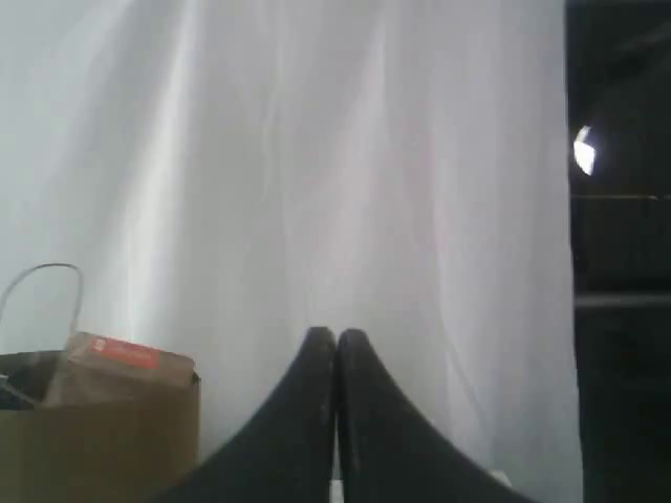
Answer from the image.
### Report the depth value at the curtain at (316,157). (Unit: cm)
77.6 cm

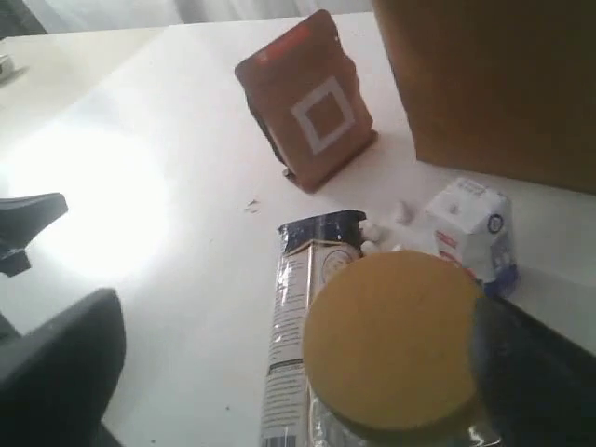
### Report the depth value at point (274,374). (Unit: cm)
38.1 cm

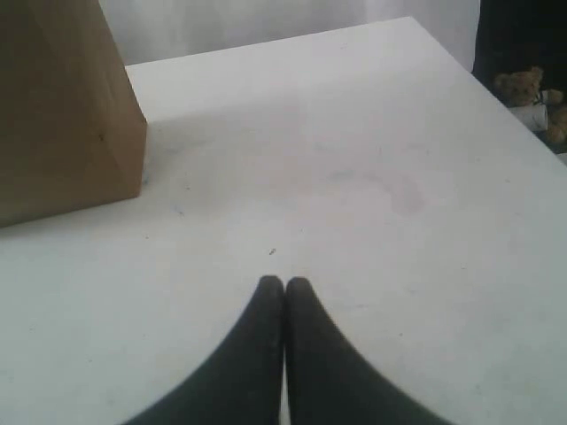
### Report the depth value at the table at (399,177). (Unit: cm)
40.2 cm

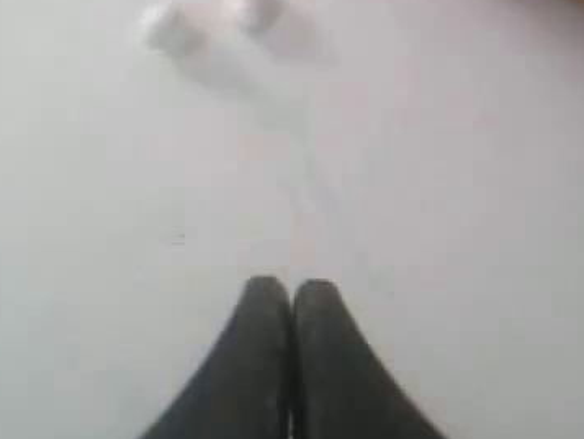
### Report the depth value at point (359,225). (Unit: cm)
31.7 cm

